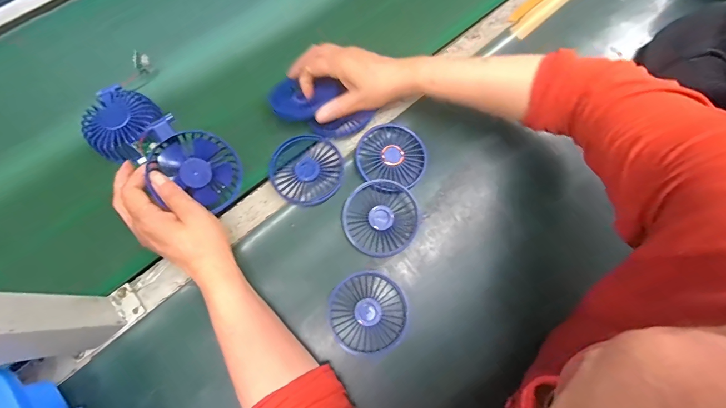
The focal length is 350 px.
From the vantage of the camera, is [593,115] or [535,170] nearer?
[593,115]

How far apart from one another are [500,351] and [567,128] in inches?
10.77

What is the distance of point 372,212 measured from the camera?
0.414 meters

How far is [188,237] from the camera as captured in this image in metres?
0.335

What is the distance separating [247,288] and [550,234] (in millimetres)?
354

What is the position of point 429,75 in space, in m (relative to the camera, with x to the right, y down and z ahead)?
(0.076, -0.145, 0.391)

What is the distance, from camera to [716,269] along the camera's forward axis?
18.0cm

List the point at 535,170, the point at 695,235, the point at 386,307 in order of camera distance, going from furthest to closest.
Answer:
the point at 535,170, the point at 386,307, the point at 695,235

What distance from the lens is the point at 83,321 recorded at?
32.0 centimetres

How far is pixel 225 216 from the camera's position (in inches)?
16.13

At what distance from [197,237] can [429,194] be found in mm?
266

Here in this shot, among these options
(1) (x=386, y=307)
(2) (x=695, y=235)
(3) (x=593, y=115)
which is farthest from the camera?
(1) (x=386, y=307)

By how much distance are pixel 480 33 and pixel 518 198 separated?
0.805 feet

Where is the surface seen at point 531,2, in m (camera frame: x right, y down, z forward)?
(0.250, -0.299, 0.514)

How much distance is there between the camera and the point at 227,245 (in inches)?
14.13

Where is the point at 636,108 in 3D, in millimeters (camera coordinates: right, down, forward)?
(231, -81, 293)

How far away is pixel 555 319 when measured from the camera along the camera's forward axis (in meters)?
0.417

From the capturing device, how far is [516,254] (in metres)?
0.425

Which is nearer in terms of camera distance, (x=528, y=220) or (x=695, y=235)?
(x=695, y=235)

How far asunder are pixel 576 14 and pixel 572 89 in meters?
0.272

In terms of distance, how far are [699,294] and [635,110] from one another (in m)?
0.171

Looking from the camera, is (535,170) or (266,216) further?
(535,170)

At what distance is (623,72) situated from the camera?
1.085 ft
